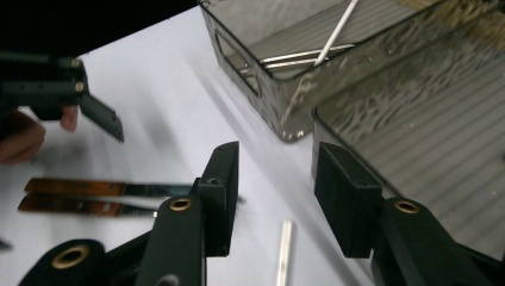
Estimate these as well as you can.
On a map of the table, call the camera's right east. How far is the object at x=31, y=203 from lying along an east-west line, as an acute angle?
7 deg
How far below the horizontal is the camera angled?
54 deg
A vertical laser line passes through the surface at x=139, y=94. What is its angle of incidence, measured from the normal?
0 deg
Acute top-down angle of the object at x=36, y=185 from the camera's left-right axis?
5 deg
